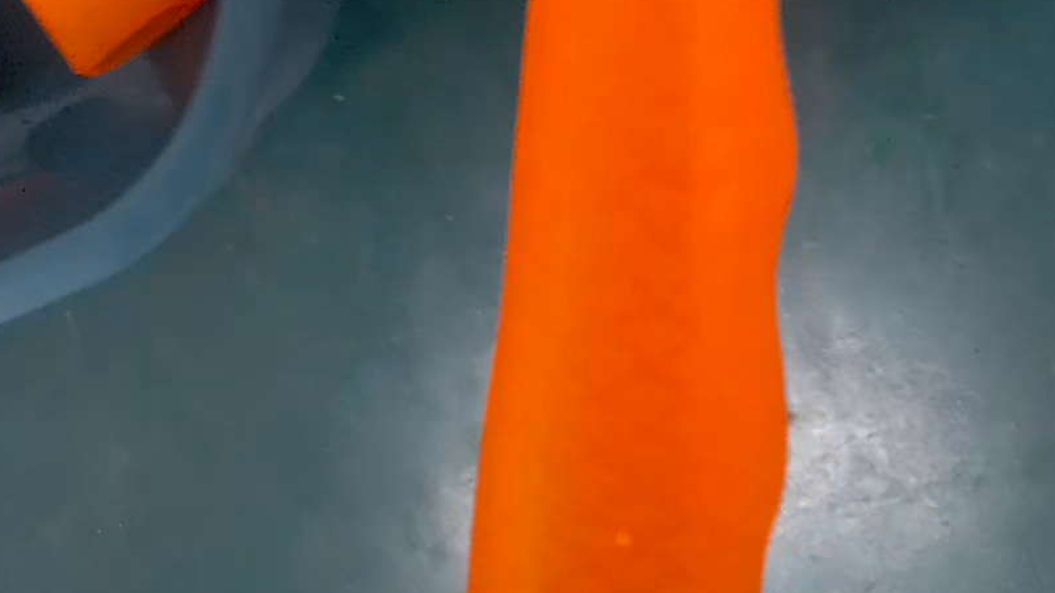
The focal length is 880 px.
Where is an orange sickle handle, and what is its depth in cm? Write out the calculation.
Pixel: (635, 430)
Endpoints: (510, 230), (778, 251)
Span in pixels = sqrt((778 - 510)**2 + (251 - 230)**2) = 269 px
Real span ~ 2.5 cm
Distance from the camera = focal length * real span / span in pixels = 880 * 2.5 / 269 = 8.2 cm
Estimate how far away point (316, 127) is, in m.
0.192
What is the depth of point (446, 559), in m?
0.213
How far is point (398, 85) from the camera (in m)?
0.188
